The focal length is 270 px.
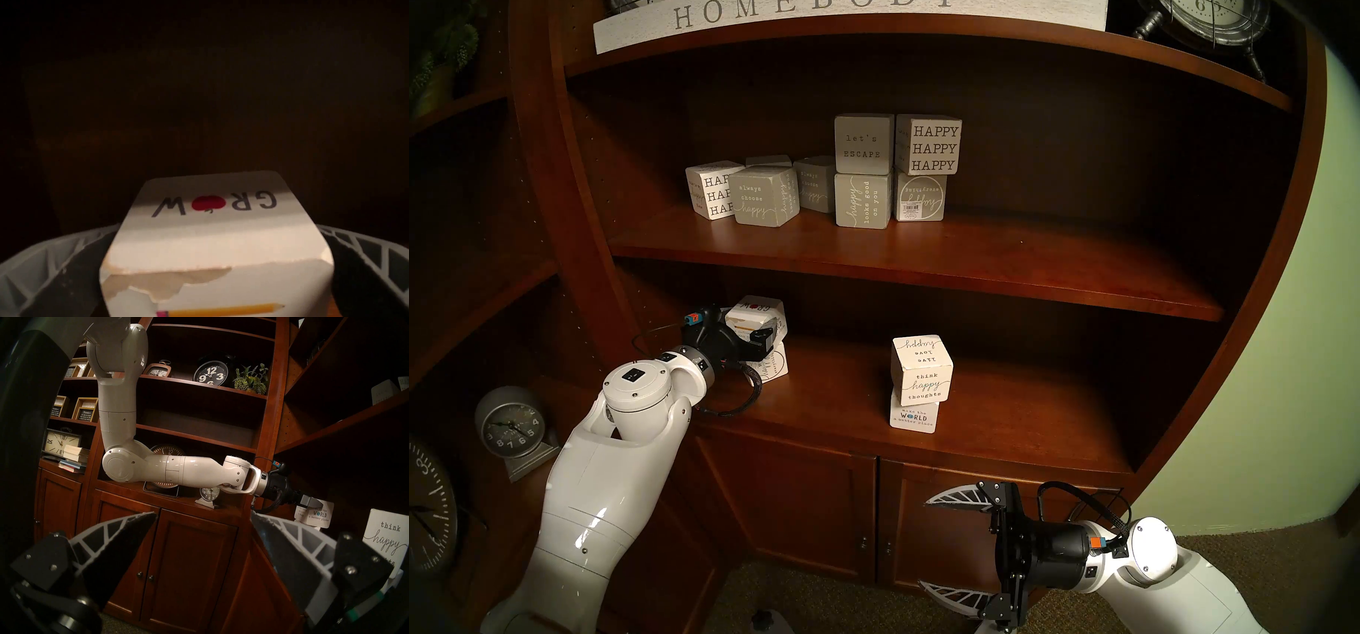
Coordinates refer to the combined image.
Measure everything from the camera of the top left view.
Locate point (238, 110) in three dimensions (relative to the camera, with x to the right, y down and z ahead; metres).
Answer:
(0.037, -0.052, 0.282)

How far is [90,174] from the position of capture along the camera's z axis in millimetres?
302

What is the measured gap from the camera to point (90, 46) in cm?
25.8

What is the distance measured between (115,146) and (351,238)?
25.8 centimetres

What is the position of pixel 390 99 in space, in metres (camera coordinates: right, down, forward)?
(0.216, -0.069, 0.281)

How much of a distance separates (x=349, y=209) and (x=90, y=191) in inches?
12.61

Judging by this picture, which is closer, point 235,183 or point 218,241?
point 218,241

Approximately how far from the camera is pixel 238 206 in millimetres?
107

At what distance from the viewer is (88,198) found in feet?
1.018

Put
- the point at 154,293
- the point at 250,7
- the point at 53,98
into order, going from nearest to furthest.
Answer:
the point at 154,293
the point at 250,7
the point at 53,98

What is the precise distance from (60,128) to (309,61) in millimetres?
277

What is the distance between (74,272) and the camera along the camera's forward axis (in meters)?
0.077

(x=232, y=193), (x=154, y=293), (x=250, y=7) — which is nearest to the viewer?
(x=154, y=293)

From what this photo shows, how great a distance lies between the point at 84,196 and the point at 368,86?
350mm

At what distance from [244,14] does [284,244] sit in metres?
0.240

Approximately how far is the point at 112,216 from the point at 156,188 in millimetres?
221

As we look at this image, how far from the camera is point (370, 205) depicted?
32.3 cm

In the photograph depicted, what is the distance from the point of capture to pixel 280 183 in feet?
0.415

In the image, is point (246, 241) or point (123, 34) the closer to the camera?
point (246, 241)

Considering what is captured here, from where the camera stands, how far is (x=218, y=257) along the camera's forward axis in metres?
0.081

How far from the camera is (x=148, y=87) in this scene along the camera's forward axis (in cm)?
27.3

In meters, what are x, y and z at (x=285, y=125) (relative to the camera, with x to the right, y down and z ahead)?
(0.090, -0.037, 0.288)

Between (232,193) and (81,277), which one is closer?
(81,277)
